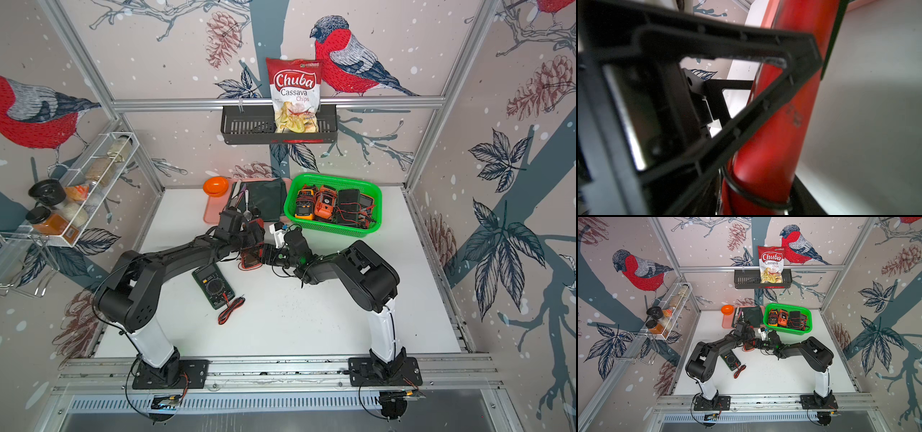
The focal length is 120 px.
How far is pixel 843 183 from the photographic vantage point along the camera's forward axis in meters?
0.11

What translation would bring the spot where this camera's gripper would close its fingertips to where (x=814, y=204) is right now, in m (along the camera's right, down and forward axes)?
(0.030, -0.006, -0.037)

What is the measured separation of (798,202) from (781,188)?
0.034ft

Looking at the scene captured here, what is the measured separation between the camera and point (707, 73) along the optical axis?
21.60 inches

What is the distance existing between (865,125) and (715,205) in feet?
0.42

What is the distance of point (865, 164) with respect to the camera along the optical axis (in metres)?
0.10

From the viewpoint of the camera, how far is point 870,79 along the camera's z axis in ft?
0.35

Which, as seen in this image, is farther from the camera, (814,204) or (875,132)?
(875,132)

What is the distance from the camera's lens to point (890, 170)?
86 mm

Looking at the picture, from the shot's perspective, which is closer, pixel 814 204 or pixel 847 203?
pixel 814 204

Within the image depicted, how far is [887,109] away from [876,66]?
0.04m

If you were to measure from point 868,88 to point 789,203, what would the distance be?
0.11 meters

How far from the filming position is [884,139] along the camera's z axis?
9.2 cm

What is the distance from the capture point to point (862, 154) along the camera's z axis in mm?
100

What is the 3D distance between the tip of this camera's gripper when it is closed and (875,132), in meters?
0.10

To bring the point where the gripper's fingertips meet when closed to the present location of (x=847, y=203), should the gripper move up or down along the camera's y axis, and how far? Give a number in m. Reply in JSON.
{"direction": "down", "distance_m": 0.024}

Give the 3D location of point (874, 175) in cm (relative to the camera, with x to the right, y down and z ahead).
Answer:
(9.4, 4.9, 9.1)

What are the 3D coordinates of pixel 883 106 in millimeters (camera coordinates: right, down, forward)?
(106, 1, 96)

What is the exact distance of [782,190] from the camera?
64mm

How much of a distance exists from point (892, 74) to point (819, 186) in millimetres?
111

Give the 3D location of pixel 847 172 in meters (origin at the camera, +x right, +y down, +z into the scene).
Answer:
(0.085, 0.054, 0.104)

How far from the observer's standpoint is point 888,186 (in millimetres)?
85

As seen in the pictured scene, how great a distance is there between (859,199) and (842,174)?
1.8cm
